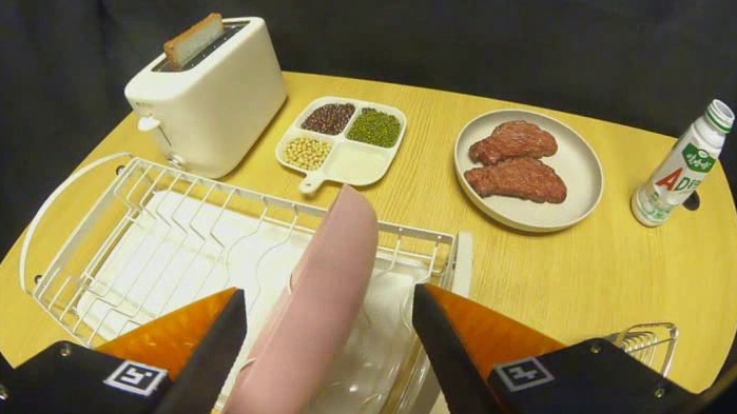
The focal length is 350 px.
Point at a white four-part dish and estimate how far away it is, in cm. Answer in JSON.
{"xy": [354, 166], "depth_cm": 42.4}
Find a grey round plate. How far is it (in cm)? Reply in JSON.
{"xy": [578, 191], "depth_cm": 34.4}
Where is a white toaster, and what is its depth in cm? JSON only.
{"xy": [209, 96], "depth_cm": 38.3}
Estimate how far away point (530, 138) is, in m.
0.405
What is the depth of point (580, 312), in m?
0.245
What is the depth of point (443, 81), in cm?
56.7
